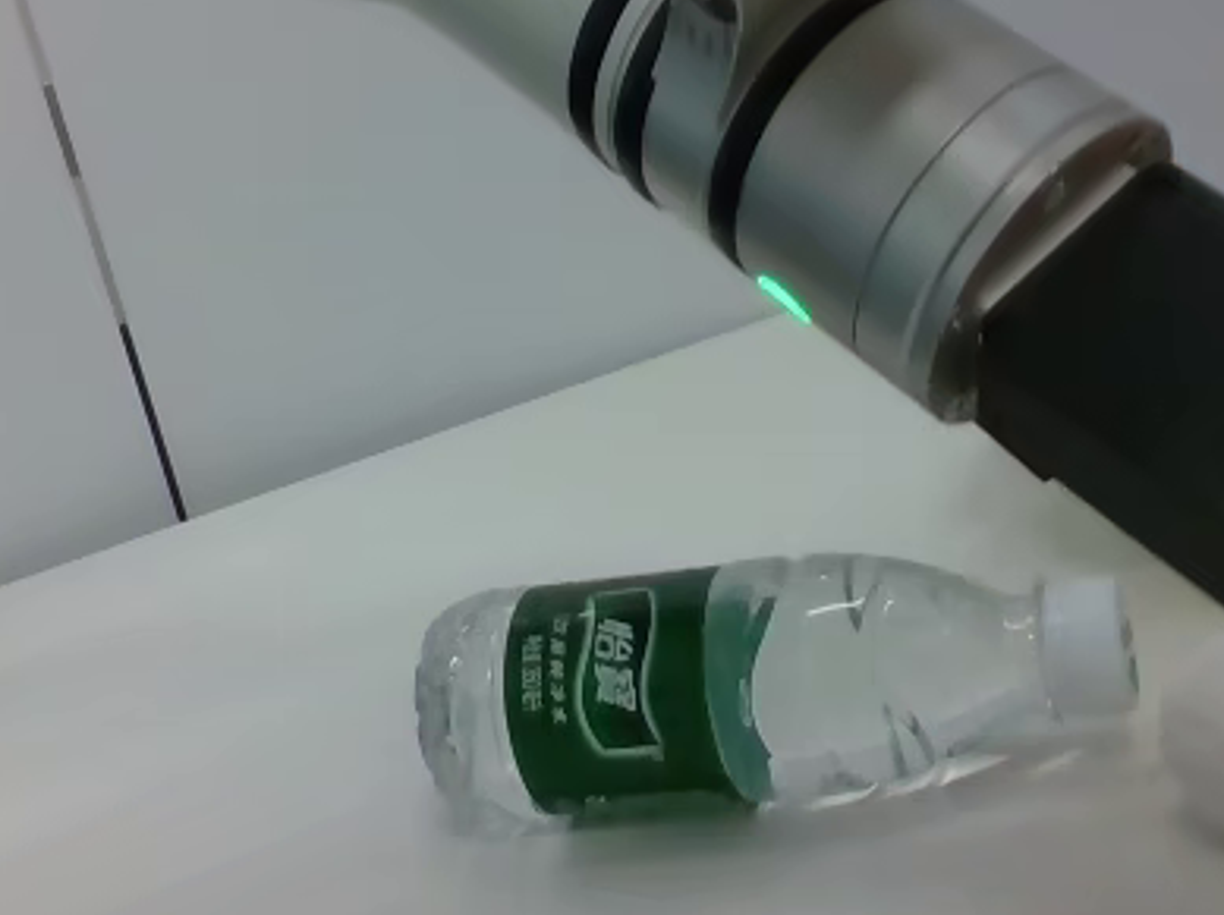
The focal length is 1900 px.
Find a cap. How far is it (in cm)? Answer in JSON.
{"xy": [1087, 633], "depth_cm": 44.1}
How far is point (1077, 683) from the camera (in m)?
0.442
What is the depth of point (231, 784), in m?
0.582
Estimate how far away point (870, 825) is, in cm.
46.1
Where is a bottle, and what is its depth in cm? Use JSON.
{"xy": [766, 680], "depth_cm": 45.1}
